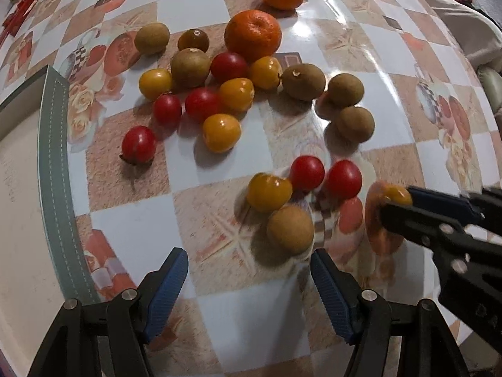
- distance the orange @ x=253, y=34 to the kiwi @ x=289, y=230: 11.7 cm
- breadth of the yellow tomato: 2.3 cm
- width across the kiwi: 2.6 cm
